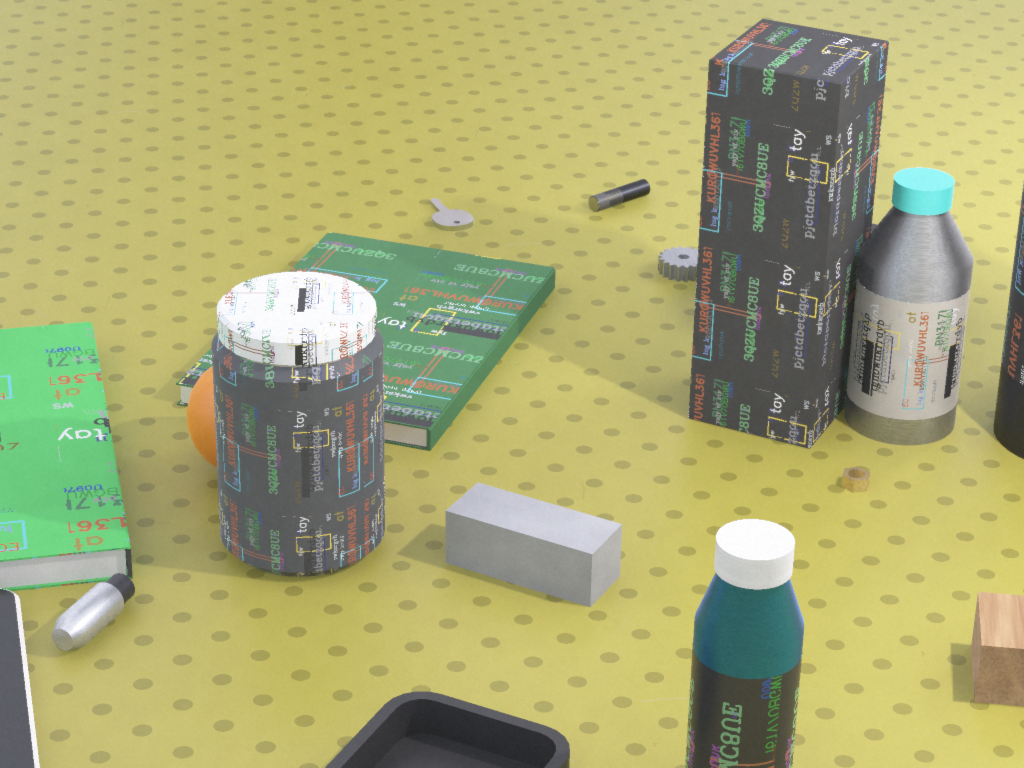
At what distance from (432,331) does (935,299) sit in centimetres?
28.0

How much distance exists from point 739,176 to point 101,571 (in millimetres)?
364

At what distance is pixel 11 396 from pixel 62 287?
0.17 metres

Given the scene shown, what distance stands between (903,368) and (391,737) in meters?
0.37

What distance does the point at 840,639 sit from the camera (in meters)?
1.09

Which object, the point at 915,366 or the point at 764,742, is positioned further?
the point at 915,366

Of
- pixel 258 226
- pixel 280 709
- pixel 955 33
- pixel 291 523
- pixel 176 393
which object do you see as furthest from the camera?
pixel 955 33

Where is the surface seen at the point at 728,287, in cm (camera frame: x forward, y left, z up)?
(122.3, -10.9, 4.9)

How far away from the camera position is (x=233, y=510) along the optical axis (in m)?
1.12

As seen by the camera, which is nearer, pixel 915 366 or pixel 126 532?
pixel 126 532

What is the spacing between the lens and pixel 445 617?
109.7 cm

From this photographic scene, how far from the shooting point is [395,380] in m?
1.27

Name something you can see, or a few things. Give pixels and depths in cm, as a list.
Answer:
- jar (299, 423): 108.1 cm
- nut (855, 479): 120.1 cm

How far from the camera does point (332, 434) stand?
1.09 meters

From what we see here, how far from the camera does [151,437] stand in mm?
1241

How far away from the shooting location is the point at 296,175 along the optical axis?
5.082ft

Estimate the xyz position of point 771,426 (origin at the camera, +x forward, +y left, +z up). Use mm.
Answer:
(1246, -133, -22)

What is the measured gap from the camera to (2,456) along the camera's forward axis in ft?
3.89
